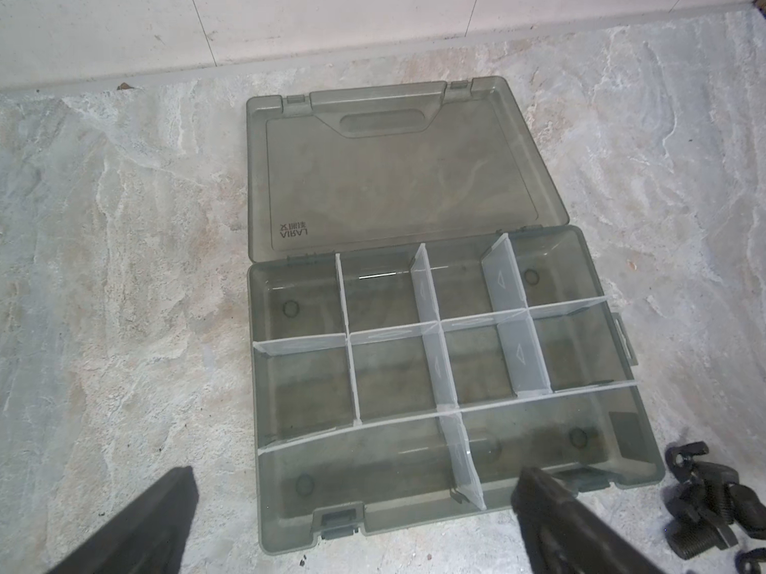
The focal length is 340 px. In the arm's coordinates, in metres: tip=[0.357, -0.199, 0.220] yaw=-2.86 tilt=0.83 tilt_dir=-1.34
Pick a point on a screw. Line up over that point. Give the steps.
Screw: pixel (757, 519)
Going straight down, the gripper lands at: (344, 439)
Gap right in the image: about 0.329 m
Gap up in the image: about -0.056 m
Image right, in the arm's axes = (cos(yaw), sin(yaw)) = (cos(-2.86), sin(-2.86)) = (-0.961, -0.278)
Image up, in the arm's axes = (-sin(yaw), cos(yaw)) = (0.278, -0.961)
Move = gap right * image right + gap up * image up = 0.329 * (-0.961, -0.278) + (-0.056) * (0.278, -0.961) = (-0.332, -0.038) m
New position = tip + move = (0.357, -0.199) + (-0.332, -0.038) = (0.025, -0.237) m
Length of the move = sqrt((-0.332)^2 + (-0.038)^2) = 0.334 m
Lined up before moving (within 0.02 m)? 0.334 >= 0.02, so no
